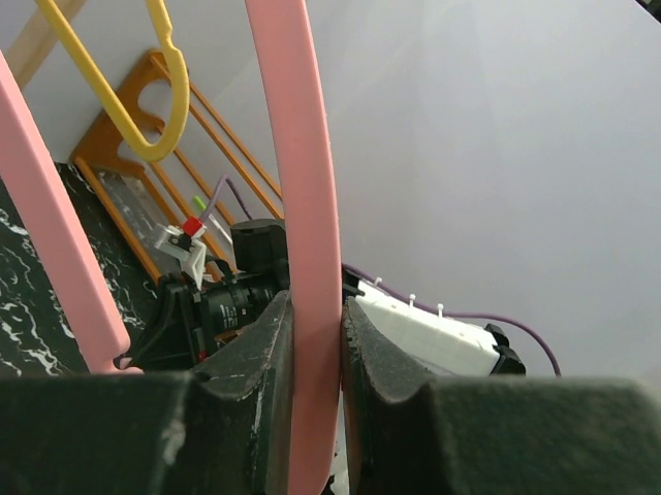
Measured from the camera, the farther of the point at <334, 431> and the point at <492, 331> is the point at <492, 331>.
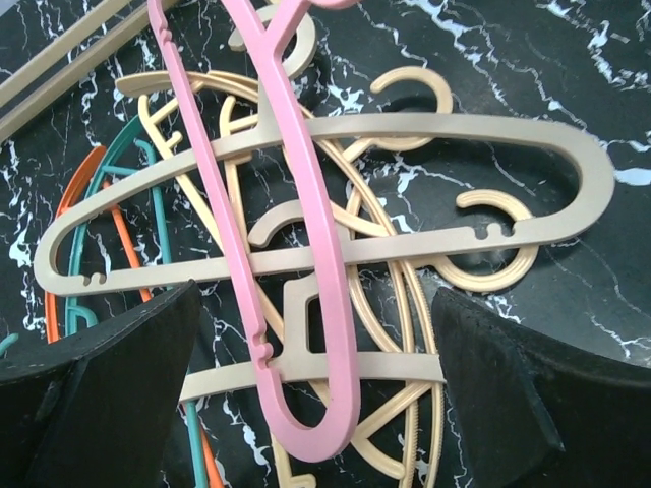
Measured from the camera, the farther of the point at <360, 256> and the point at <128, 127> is the point at <128, 127>.
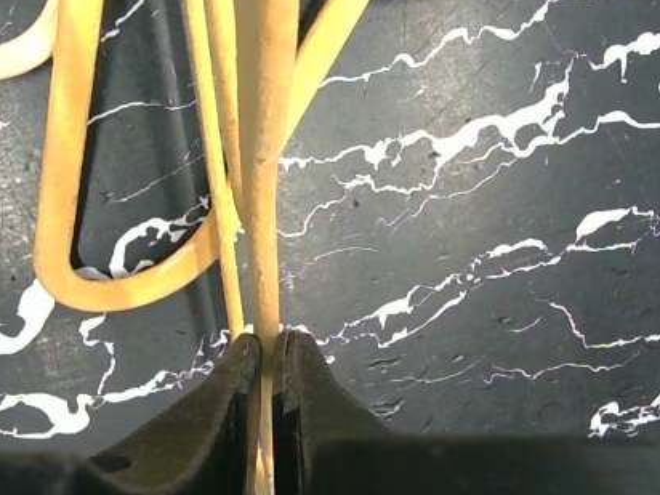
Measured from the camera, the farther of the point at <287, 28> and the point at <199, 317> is the point at <199, 317>.
